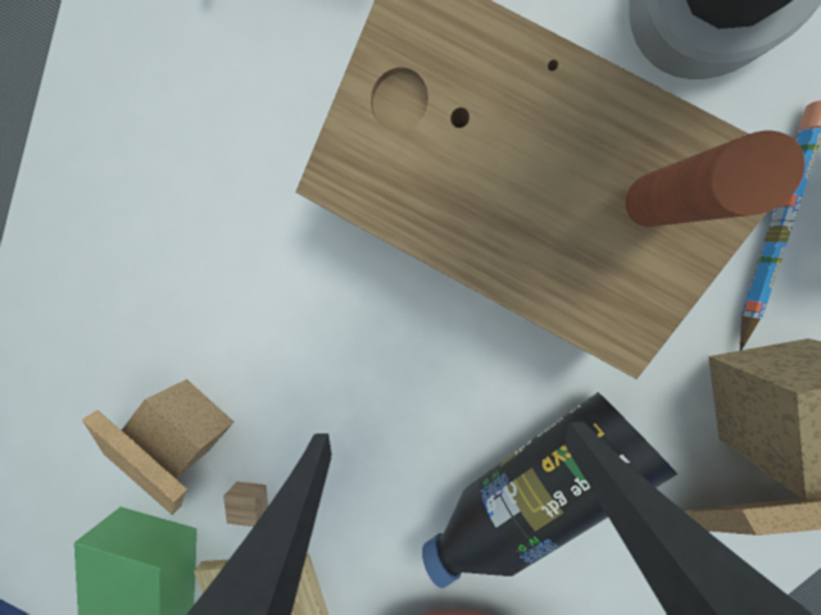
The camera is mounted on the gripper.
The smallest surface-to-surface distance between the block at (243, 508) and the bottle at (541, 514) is 14.3 cm.
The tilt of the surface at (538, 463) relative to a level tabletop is 68 deg.
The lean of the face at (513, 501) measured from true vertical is 43 deg.
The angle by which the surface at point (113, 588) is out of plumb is 90 deg.
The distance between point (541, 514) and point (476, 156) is 20.9 cm.
